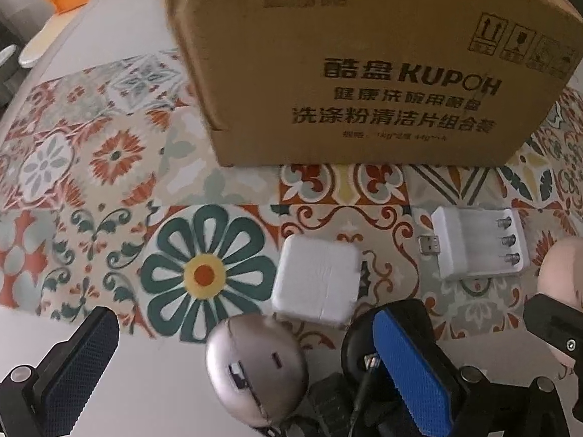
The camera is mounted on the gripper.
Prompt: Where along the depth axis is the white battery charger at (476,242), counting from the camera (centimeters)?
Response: ~16.7 cm.

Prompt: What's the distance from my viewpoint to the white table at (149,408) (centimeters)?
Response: ~16.1 cm.

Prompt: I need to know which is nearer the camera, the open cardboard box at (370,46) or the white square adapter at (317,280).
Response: The open cardboard box.

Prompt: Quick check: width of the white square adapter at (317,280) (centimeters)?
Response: ~4.4 cm.

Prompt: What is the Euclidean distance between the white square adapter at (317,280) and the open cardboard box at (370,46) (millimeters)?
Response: ~115 mm.

